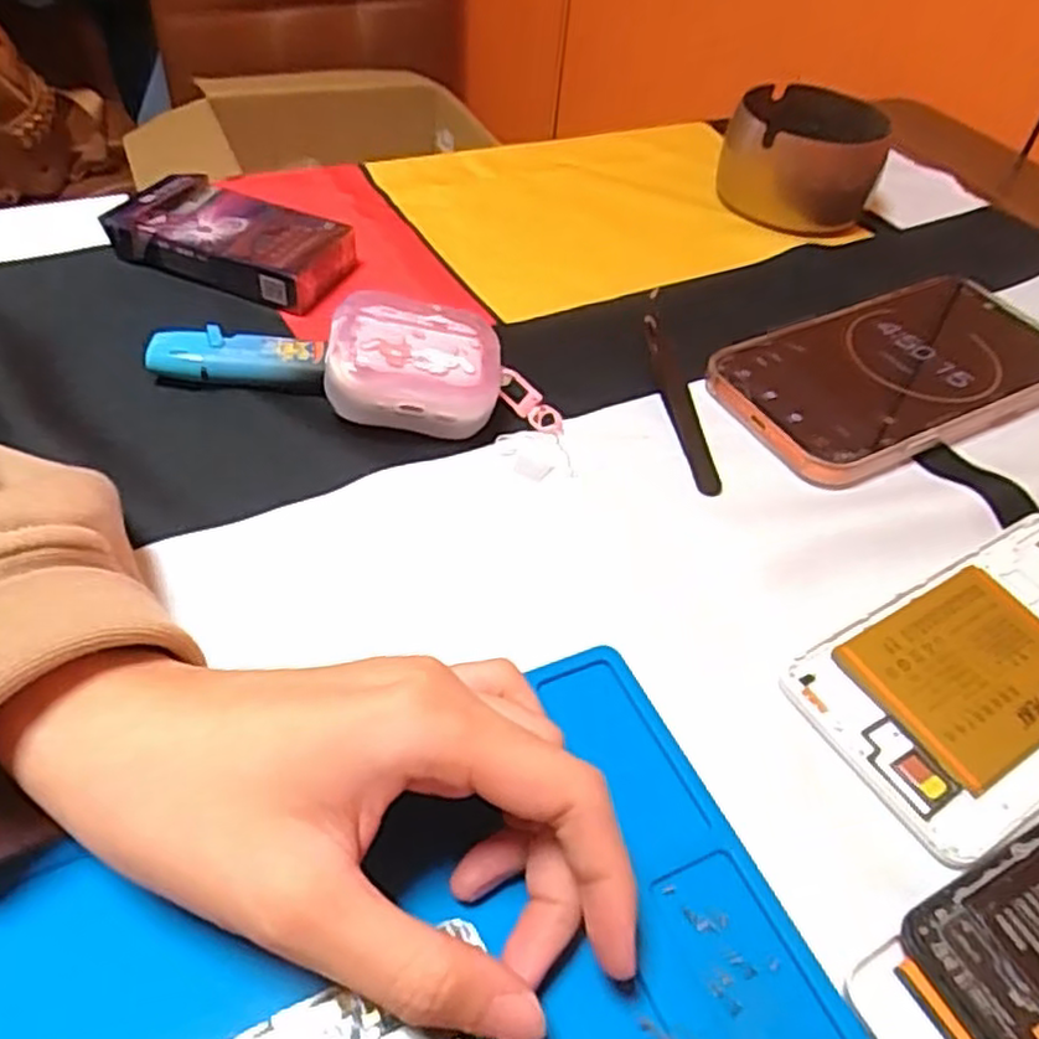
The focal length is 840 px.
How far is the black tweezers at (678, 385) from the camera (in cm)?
36.0
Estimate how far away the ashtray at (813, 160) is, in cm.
46.8
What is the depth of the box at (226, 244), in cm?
38.5
